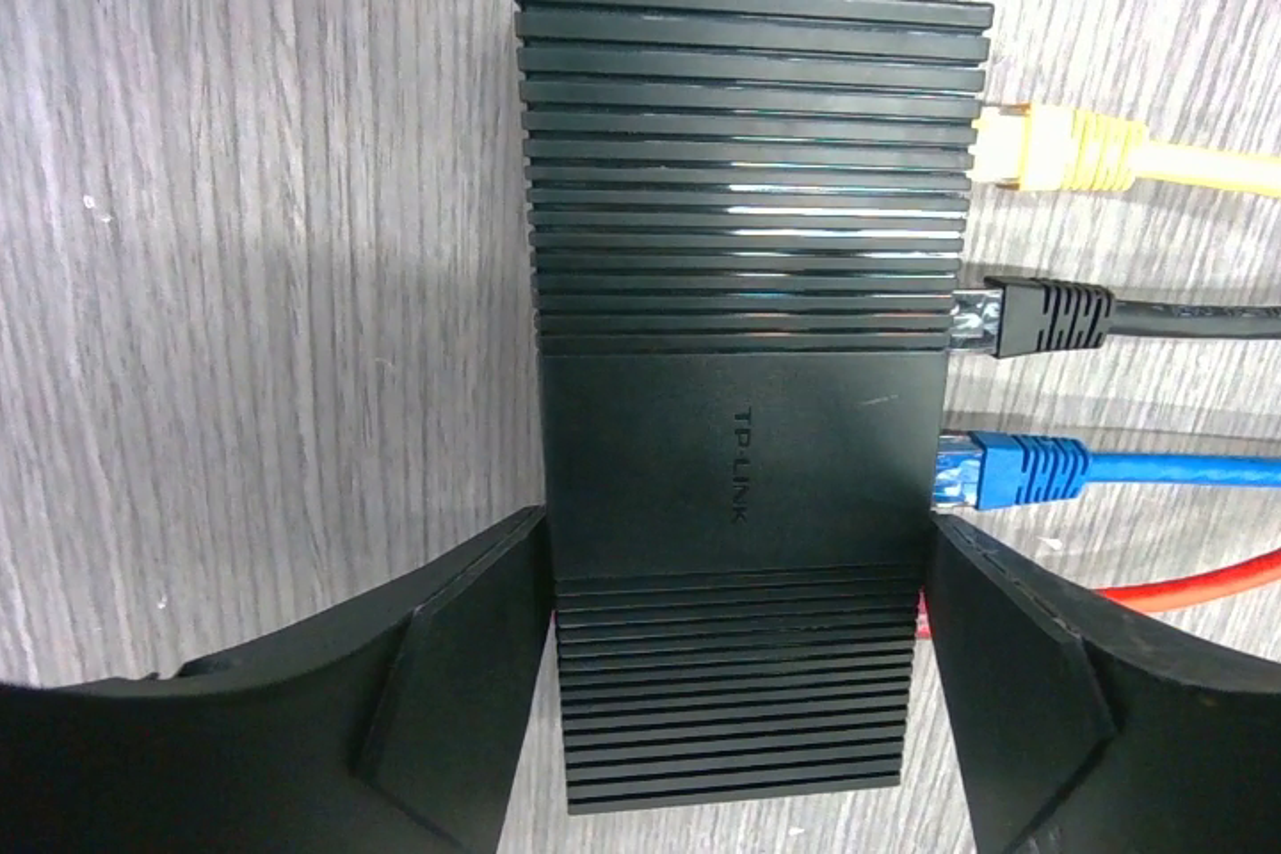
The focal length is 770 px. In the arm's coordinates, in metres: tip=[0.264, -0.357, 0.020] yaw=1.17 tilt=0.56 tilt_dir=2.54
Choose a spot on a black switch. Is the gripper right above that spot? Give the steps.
Black switch: pixel (735, 447)
Where the gripper would land: (734, 522)
Error right in the picture ≈ -0.002 m
Error up in the picture ≈ 0.023 m
Picture right, in the arm's axes = (cos(yaw), sin(yaw)) = (cos(1.17), sin(1.17)) = (0.390, 0.921)
Picture up, in the arm's axes = (-sin(yaw), cos(yaw)) = (-0.921, 0.390)
Move = error right × picture right + error up × picture up = -0.002 × (0.390, 0.921) + 0.023 × (-0.921, 0.390) = (-0.022, 0.007) m
New position = tip + move = (0.264, -0.357) + (-0.022, 0.007) = (0.242, -0.350) m
Length of the move = √((-0.022)² + 0.007²) = 0.023 m
Lined up (within 0.02 m)? 0.023 ≥ 0.02, so no
